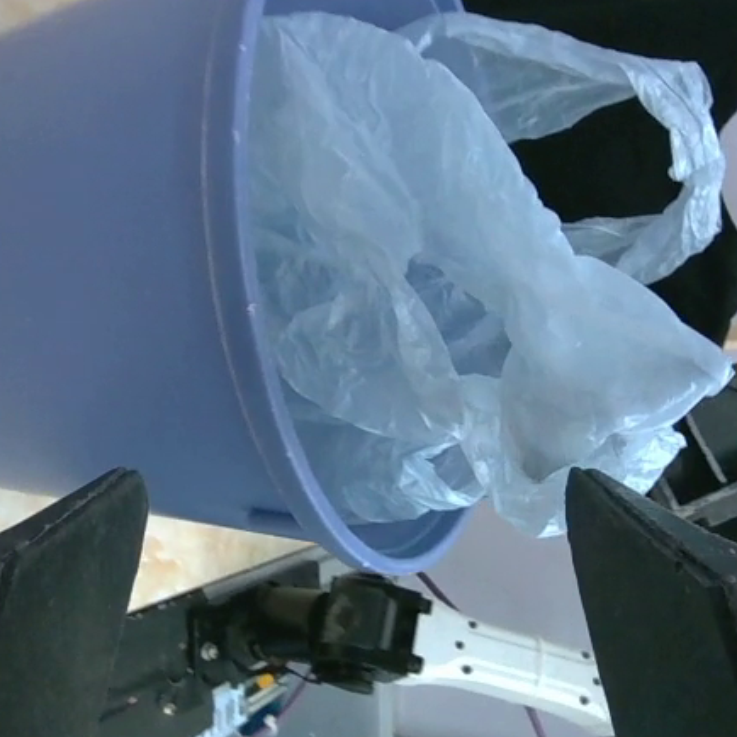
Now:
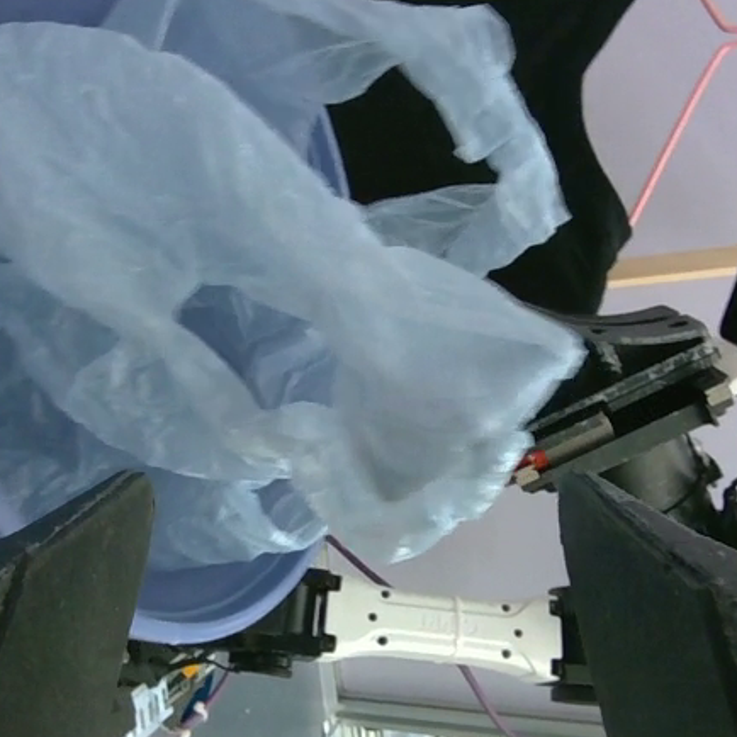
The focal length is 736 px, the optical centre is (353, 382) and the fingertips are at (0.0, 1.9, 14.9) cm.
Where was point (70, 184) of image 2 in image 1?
[349, 135]
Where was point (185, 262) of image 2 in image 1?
[414, 231]
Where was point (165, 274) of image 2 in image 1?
[402, 231]
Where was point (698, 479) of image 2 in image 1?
out of view
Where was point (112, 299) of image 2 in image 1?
[363, 231]
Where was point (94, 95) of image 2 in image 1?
[369, 85]
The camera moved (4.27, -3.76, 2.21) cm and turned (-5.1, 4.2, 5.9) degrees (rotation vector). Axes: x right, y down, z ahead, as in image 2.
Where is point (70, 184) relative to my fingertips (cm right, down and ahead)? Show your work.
Same point in image 1: (349, 135)
Lens distortion: small
Without the rotation = (349, 135) rotated by (5.1, -4.2, -5.9) degrees = (264, 63)
Parallax in x = 264 - 70 = 194 px
Pixels from centre = 264 - 353 = -89 px
Depth = (focal length * move right - pixels from centre * move ahead) / parallax = (736 * 4.27 - (-89) * 2.21) / 194 = (3142.72 - (-196.69)) / 194 = 3339.41 / 194 = 17.2 cm
Right of the camera = (x - centre x) * depth / focal length = (70 - 353) * 17.2 / 736 = -6.6 cm
Down from the camera = (y - centre y) * depth / focal length = (184 - 382) * 17.2 / 736 = -4.6 cm
From the fingertips = (right, down, depth) - fingertips = (-6.6, -4.6, 17.2) - (0.0, 1.9, 14.9) = (-6.6, -6.5, 2.3) cm
Between the fingers? no
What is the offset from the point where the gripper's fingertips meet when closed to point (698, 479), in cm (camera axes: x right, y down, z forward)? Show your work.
Same point in image 1: out of view, so can't triangulate
Depth by eye: about 31.1 cm
Right of the camera = (x - centre x) * depth / focal length = (698 - 353) * 31.1 / 736 = 14.6 cm
Down from the camera = (y - centre y) * depth / focal length = (479 - 382) * 31.1 / 736 = 4.1 cm
From the fingertips = (right, down, depth) - fingertips = (14.6, 4.1, 31.1) - (0.0, 1.9, 14.9) = (14.6, 2.2, 16.2) cm
Between the fingers? no
